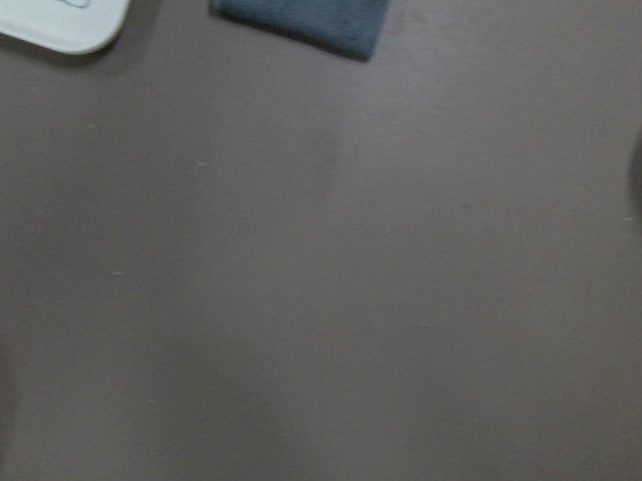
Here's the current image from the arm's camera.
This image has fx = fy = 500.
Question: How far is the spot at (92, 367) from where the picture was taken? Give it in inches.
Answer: approximately 13.5 in

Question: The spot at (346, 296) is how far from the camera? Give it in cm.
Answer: approximately 36.6 cm

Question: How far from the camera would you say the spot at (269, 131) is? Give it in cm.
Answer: approximately 36.1 cm

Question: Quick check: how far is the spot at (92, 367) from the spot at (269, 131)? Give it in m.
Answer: approximately 0.205 m

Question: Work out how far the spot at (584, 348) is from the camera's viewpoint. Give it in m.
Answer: approximately 0.388 m

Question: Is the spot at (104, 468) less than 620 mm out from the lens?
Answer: yes

